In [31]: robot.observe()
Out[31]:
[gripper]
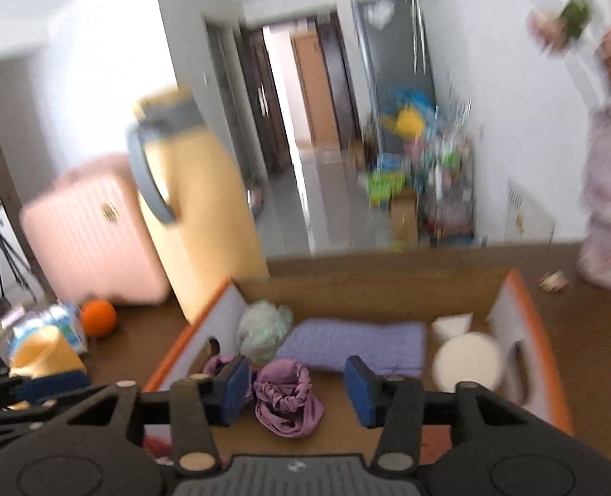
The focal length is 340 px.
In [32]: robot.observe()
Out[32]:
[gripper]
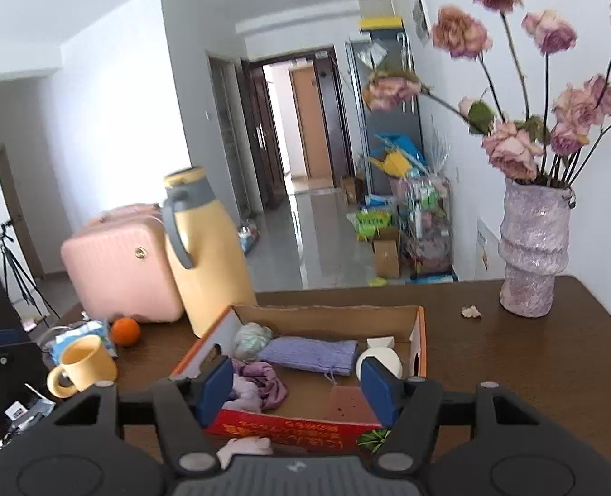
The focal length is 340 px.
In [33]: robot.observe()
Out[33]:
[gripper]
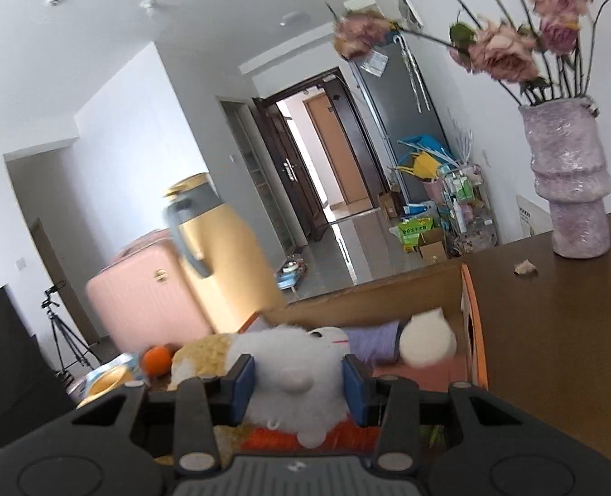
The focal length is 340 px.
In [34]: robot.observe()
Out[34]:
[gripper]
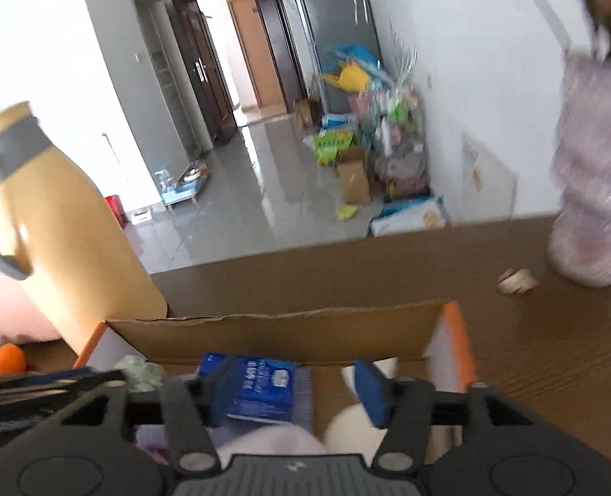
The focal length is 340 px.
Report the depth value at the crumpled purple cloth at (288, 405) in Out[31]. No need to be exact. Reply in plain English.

It's roughly 258 mm from the lens.

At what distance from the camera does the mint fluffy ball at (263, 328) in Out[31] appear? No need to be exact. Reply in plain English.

It's 346 mm away.

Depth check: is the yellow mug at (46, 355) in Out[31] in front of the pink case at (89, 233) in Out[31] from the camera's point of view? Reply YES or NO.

YES

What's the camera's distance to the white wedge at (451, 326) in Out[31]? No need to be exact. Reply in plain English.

I'd say 325 mm.

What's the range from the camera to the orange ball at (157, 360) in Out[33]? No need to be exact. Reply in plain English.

Roughly 597 mm.

